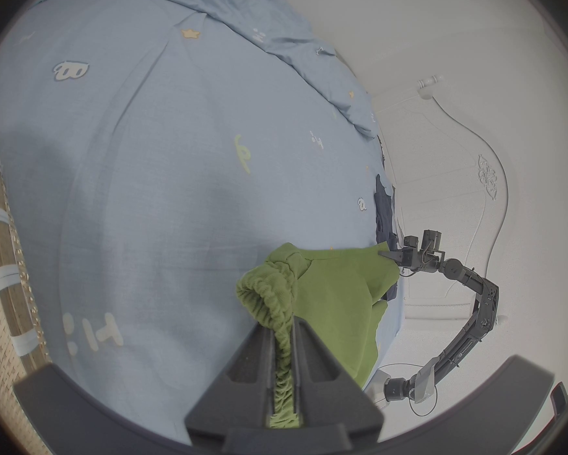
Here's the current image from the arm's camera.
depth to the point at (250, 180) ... 0.19 metres
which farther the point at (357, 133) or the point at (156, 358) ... the point at (357, 133)
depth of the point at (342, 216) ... 0.35 metres
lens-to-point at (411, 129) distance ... 0.77 metres
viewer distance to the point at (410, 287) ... 0.74 metres
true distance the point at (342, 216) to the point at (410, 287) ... 0.75 metres
